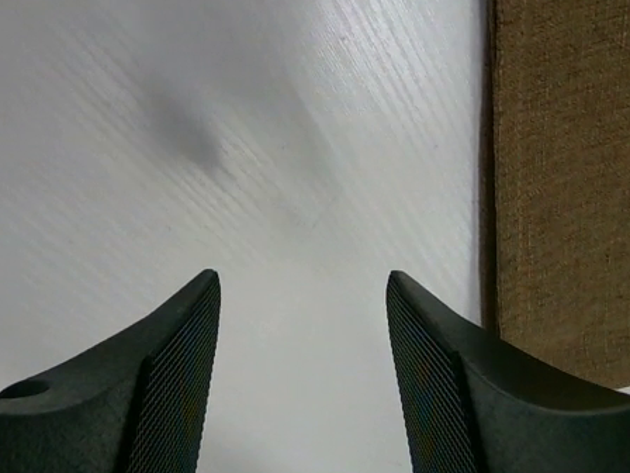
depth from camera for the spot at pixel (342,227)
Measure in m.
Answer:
0.191 m
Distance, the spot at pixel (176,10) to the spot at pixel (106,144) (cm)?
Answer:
4.5 cm
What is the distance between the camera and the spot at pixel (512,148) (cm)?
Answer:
17.6 cm
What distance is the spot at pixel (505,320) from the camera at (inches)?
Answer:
8.7 in
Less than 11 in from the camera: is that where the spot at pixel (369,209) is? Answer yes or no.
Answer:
yes
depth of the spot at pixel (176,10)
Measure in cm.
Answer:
14.2 cm
